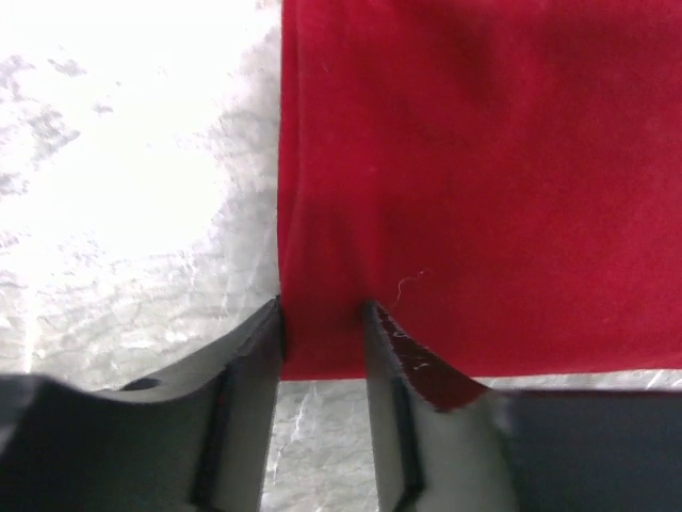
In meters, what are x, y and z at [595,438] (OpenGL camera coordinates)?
(0.019, -0.014, -0.031)

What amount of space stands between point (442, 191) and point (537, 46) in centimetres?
4.8

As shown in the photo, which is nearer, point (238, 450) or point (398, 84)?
point (238, 450)

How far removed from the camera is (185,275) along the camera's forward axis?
5.60 inches

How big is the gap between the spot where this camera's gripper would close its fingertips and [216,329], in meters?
0.04

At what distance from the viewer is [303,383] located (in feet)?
0.55

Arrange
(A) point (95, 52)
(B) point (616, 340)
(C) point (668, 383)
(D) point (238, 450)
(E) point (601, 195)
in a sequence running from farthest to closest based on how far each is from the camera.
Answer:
(C) point (668, 383)
(B) point (616, 340)
(E) point (601, 195)
(A) point (95, 52)
(D) point (238, 450)

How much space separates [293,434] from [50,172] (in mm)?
134

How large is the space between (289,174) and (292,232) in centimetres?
1.8

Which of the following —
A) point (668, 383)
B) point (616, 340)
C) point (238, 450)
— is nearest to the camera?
point (238, 450)

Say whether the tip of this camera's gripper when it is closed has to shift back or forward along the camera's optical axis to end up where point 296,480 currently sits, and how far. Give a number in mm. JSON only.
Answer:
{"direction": "forward", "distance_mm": 44}

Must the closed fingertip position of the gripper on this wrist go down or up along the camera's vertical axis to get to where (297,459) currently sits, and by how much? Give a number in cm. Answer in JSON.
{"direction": "down", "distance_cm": 7.3}

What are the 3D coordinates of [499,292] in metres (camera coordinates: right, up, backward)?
(0.057, -0.012, -0.149)

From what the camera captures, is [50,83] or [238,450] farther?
[50,83]

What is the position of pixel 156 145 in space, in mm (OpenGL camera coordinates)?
(-54, 34, -123)

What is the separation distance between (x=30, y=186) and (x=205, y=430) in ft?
0.34

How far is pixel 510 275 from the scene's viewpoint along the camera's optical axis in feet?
0.48

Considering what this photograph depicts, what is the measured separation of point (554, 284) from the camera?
151mm

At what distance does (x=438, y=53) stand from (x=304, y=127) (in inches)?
1.67

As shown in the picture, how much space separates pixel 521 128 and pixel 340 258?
0.07 meters

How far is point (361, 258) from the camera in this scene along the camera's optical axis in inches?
5.42

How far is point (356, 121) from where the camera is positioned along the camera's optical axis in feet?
0.40

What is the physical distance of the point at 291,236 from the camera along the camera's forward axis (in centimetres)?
13.4

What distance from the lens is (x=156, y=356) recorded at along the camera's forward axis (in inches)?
6.09

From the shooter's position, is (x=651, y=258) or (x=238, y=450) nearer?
(x=238, y=450)

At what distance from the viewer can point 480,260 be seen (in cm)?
14.3

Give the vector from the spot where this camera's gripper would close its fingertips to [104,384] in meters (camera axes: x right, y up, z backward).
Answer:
(-0.083, -0.030, -0.008)
